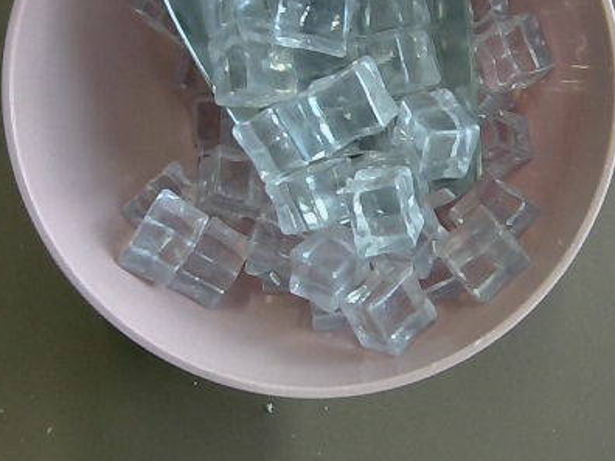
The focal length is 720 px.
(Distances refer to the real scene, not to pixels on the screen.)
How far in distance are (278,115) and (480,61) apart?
3.43 inches

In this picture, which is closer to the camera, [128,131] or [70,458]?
[128,131]

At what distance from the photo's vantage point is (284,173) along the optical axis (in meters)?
0.248

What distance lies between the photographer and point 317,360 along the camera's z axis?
0.262m

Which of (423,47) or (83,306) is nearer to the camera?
(423,47)

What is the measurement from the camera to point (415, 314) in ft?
0.839

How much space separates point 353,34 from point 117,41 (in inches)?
3.91

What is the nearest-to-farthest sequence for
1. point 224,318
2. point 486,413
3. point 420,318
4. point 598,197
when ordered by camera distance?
point 598,197, point 420,318, point 224,318, point 486,413

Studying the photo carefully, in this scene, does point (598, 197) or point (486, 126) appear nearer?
point (598, 197)

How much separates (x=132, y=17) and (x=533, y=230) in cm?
17.6

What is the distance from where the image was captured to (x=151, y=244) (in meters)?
0.269

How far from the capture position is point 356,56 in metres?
0.239

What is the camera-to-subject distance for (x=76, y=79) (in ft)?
0.873

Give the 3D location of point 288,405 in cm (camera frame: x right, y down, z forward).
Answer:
(-0.8, 7.9, 33.5)

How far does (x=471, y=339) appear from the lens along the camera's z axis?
0.237 meters

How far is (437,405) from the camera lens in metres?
0.330

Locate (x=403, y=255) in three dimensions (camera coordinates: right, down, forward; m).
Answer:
(0.034, 0.009, 0.253)

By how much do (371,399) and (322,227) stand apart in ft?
0.385

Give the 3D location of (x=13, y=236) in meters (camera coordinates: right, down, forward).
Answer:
(-0.132, 0.002, 0.341)

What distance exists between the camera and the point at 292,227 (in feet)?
0.830

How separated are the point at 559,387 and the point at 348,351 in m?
0.120

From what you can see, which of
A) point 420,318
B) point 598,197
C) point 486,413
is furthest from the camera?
point 486,413

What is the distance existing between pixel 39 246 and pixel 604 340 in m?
0.261
